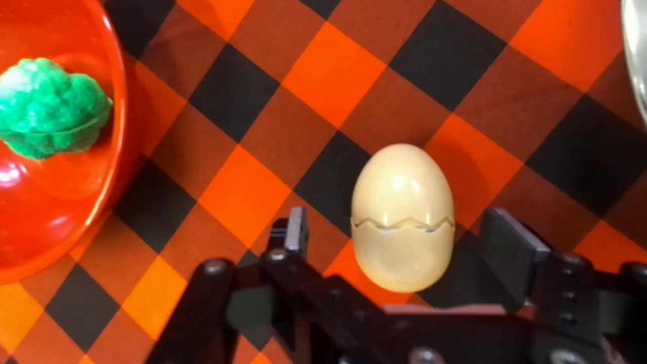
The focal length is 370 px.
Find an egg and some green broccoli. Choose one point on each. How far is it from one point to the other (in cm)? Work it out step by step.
Egg: pixel (402, 196), depth ~ 15.1 cm
Green broccoli: pixel (50, 108), depth ~ 18.4 cm
Gap in the image plane ~ 17.2 cm
Depth gap = 18.4 - 15.1 = 3.3 cm
Total distance = sqrt(gap in the image plane**2 + depth gap**2) = sqrt(17.2**2 + 3.3**2) = 17.5 cm
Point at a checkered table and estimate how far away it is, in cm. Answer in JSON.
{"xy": [336, 76], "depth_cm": 19.9}
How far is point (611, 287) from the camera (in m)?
0.11
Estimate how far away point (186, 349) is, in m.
0.08
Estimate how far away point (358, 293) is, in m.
0.10
